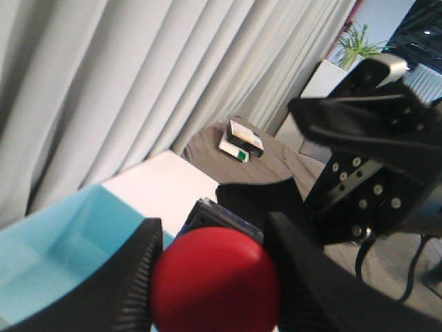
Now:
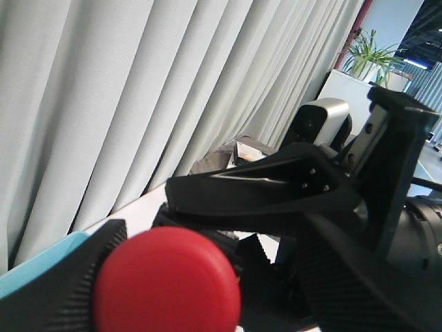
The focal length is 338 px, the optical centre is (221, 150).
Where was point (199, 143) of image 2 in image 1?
[198, 117]
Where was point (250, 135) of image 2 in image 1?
[241, 115]
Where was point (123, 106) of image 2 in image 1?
[142, 72]
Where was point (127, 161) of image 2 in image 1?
[137, 125]
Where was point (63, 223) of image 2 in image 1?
[76, 177]
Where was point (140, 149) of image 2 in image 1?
[148, 115]
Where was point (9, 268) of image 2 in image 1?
[26, 213]
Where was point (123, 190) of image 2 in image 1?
[128, 154]
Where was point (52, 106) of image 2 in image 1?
[84, 64]
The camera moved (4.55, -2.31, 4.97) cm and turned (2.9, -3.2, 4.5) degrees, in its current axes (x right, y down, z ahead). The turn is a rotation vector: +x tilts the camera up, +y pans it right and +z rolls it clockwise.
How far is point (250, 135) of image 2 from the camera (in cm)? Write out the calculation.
Same point in image 1: (241, 115)
Lens distortion: small
Without the rotation = (241, 115) rotated by (-2.9, 3.2, -4.5) degrees = (258, 130)
Shift in x = 258 - 250 = 8 px, too small to triangulate
Estimated depth ≈ 166.7 cm
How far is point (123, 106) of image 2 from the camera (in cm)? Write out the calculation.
Same point in image 1: (142, 72)
Lens distortion: small
Without the rotation = (142, 72) rotated by (-2.9, 3.2, -4.5) degrees = (157, 96)
Shift in x = 157 - 123 = 34 px
Pixels from centre = 157 - 221 = -64 px
Depth = (focal length * move right - pixels from centre * move ahead) / shift = (338 * 4.55 - (-64) * 4.97) / 34 = (1537.9 - (-318.08)) / 34 = 1855.98 / 34 = 54.6 cm
